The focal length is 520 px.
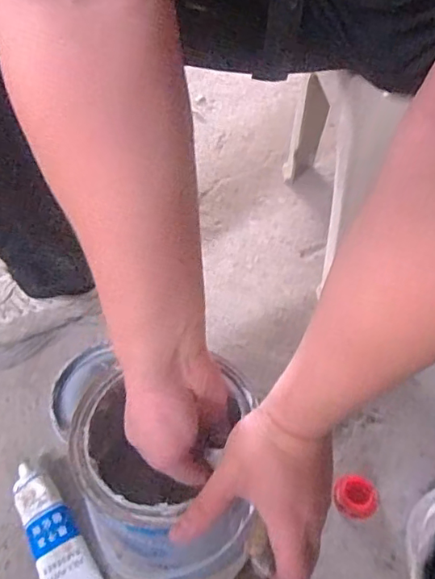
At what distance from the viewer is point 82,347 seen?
67.4 centimetres

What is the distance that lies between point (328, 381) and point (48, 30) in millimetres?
248

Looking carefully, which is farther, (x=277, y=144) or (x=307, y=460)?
(x=277, y=144)

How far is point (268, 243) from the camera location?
2.529 ft

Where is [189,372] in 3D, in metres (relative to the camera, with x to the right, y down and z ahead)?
(-0.020, 0.060, 0.385)

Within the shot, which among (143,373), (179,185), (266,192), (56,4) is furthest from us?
(266,192)

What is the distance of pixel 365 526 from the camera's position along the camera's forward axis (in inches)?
20.36

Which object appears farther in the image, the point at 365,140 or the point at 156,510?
the point at 365,140

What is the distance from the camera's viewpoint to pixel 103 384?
1.528ft

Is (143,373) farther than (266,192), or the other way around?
(266,192)

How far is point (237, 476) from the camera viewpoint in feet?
1.224

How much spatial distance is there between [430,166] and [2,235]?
43.5 centimetres

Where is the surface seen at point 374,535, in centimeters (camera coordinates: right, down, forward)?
(15.2, 23.6, 51.2)

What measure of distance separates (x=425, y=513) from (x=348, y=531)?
7.6 cm

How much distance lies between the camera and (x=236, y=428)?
395 millimetres

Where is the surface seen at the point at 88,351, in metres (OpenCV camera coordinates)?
(-0.163, 0.077, 0.668)

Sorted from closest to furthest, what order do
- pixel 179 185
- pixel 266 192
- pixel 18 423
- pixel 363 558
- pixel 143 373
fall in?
pixel 179 185, pixel 143 373, pixel 363 558, pixel 18 423, pixel 266 192

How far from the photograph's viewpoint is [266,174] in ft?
2.891

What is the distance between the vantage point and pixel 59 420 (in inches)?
24.15

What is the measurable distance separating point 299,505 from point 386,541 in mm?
189

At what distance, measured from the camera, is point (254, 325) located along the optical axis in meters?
0.675

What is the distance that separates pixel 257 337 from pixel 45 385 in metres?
0.266

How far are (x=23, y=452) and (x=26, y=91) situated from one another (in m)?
0.439
